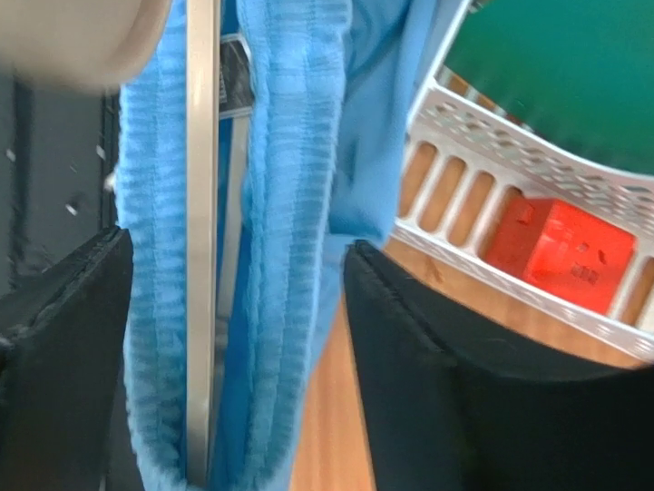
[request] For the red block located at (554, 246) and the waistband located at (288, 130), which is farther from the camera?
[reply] The red block.
